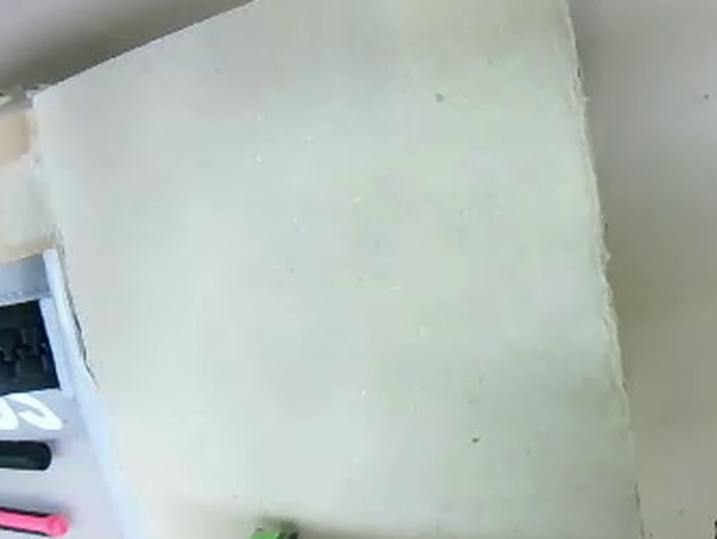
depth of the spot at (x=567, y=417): 11.8 cm
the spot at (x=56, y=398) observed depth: 28.9 cm
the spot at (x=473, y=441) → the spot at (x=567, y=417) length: 1.7 cm
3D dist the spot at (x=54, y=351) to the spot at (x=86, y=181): 14.9 cm
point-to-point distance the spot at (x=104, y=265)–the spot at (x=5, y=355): 15.5 cm
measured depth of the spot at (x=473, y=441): 12.5 cm
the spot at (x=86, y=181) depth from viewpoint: 15.0 cm
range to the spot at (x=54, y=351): 27.7 cm
